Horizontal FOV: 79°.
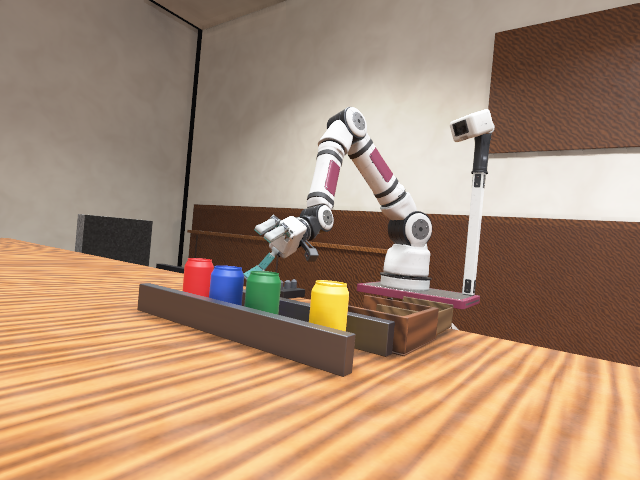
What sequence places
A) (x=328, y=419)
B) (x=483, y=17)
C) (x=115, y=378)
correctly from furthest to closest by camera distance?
1. (x=483, y=17)
2. (x=115, y=378)
3. (x=328, y=419)

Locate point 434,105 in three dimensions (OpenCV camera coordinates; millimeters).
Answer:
(1140, -1339, 3865)

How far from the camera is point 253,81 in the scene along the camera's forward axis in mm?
5320

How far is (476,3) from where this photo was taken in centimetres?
368.0

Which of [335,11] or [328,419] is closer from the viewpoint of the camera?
[328,419]

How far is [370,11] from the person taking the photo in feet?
14.202

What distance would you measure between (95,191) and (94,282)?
454.7cm

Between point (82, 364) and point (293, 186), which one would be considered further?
point (293, 186)

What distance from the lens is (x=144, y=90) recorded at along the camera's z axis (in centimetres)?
550.1

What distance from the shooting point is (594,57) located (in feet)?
10.172

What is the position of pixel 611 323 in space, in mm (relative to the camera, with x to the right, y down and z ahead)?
(2230, 639, 2969)

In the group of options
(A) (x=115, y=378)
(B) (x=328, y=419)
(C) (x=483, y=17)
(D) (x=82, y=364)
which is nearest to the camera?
(B) (x=328, y=419)

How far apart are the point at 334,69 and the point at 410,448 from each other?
4.735m

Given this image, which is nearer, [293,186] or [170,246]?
[293,186]

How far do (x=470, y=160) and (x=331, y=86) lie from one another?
1.909m

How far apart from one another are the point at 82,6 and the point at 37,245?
4.002 m

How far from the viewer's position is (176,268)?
3.084 metres

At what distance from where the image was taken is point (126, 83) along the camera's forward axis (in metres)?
5.286

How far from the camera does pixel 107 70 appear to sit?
5.071 metres

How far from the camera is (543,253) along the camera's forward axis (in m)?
3.246

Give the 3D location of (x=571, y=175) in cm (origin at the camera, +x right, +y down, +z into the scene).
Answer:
(206.4, -52.9, 318.5)

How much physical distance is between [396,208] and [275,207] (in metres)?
3.859

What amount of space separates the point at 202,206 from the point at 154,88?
5.982 feet
